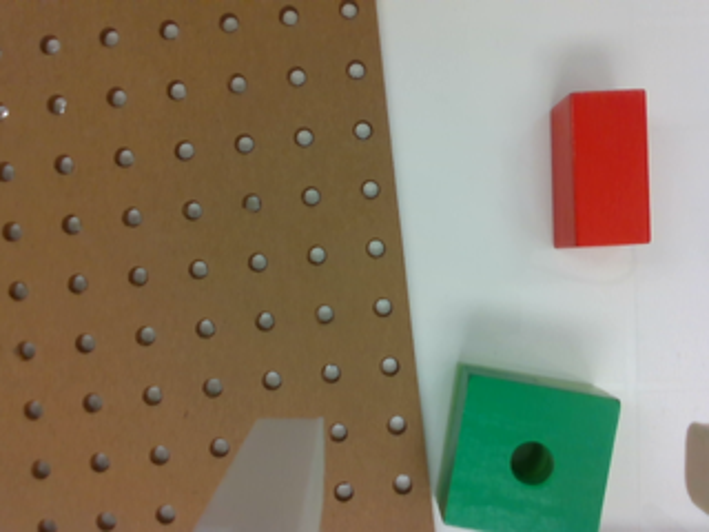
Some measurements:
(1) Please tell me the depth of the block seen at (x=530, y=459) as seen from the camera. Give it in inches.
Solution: 10.7
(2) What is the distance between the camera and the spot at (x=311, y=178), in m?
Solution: 0.281
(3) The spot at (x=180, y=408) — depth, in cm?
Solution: 28.2
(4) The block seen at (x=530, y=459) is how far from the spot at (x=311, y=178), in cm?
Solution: 14.4
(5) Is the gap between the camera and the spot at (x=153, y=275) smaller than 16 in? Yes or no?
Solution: Yes
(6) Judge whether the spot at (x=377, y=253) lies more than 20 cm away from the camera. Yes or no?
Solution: Yes
